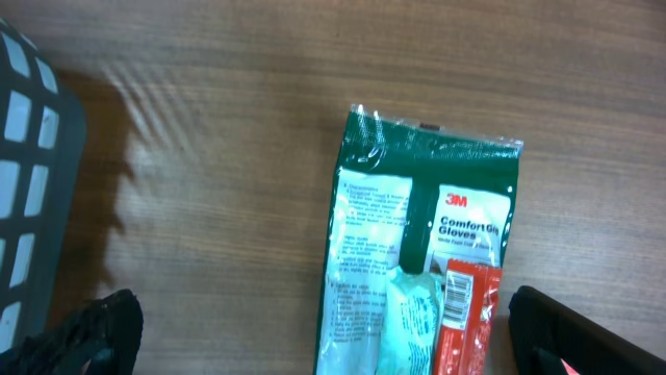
(1) From the camera, how far is the surface at (344,195) (centimetres)? Leave out the unit.
Solution: 23
(2) For the surface at (619,102) and the surface at (66,329), which is farther from the camera?
Solution: surface at (619,102)
(3) what depth is the surface at (604,183) at
(in centimetres) Leave out the unit.
Solution: 27
(4) Report the depth value at the surface at (96,102). (in centimetres) Leave out the unit.
Solution: 23
(5) Compute the depth of the surface at (508,74) in camera coordinates. (in centimetres) Leave out the unit.
Solution: 27
